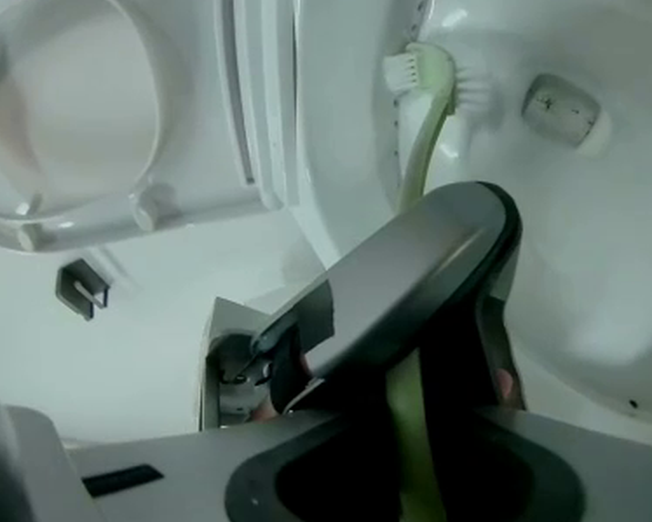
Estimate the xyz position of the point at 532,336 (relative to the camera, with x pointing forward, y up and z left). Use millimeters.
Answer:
(153, -58, -152)

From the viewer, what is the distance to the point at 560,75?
0.173 m

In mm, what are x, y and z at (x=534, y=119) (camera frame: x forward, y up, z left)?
(246, 192, -255)

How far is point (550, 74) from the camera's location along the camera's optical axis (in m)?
0.182

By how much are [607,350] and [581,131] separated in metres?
0.262

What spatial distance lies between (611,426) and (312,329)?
0.179m

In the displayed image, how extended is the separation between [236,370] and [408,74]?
288 mm

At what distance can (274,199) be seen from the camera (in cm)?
36.2

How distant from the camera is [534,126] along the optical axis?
0.795 ft

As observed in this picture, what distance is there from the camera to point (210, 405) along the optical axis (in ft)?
0.343

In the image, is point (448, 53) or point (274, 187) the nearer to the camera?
point (448, 53)

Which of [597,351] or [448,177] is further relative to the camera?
[448,177]

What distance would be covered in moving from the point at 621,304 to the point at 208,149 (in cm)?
45.3

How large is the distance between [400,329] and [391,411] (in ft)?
0.145

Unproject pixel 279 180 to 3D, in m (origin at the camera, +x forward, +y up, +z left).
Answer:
(0.313, 0.093, 0.056)

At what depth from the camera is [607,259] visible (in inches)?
5.60

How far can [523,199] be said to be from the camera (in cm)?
22.0

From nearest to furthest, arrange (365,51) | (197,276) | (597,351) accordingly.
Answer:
1. (597,351)
2. (365,51)
3. (197,276)

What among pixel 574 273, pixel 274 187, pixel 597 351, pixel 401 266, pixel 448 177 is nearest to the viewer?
pixel 401 266

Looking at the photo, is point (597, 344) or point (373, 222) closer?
point (597, 344)

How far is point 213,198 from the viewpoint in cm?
36.6

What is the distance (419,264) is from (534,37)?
27.2 cm

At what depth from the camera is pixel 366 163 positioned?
0.272 metres
